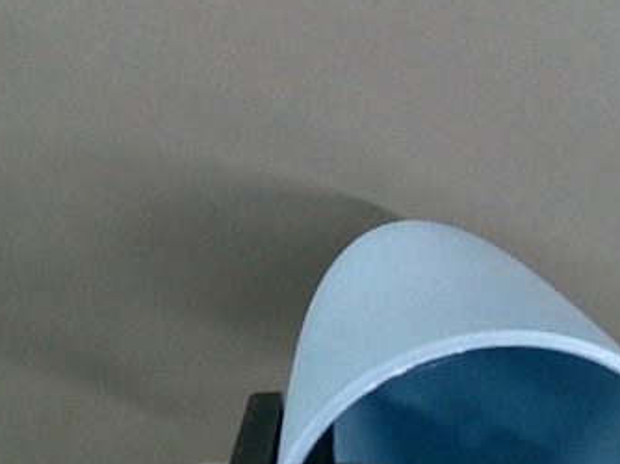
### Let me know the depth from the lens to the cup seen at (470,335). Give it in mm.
Around 114 millimetres.

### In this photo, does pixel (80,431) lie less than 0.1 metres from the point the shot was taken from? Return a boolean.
False

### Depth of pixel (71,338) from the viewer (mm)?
Around 247 millimetres.

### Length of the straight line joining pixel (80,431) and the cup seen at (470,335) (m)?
Around 0.188 metres.

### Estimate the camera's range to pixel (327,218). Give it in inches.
Around 9.3 inches.

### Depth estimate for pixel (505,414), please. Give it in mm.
Around 193 millimetres.

